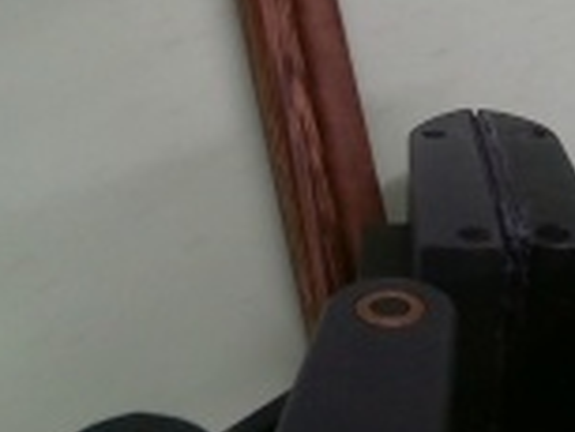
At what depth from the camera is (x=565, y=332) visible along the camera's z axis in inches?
2.89

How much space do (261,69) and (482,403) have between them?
0.052m

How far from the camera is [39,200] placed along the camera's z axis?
0.099 metres

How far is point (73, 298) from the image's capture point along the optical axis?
98mm

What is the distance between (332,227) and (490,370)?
0.108ft

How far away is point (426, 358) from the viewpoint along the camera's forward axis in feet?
0.201

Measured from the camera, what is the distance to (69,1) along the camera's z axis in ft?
0.340

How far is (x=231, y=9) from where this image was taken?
107 mm

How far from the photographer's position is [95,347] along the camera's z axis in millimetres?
98

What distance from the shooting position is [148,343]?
0.325ft

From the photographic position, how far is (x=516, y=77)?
114 millimetres

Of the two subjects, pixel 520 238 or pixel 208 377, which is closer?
pixel 520 238

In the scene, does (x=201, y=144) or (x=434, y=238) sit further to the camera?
(x=201, y=144)

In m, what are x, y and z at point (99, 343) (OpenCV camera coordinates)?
(-0.021, 0.014, 0.098)

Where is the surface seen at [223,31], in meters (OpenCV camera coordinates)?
(-0.008, -0.024, 0.107)

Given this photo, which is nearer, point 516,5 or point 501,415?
point 501,415

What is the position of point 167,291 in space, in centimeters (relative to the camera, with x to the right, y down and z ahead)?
(-1.4, 0.9, 10.0)

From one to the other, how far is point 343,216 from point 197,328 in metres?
0.022

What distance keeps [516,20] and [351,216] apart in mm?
42

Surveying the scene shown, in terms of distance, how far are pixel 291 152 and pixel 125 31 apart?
0.084 ft

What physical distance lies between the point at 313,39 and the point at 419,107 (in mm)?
17
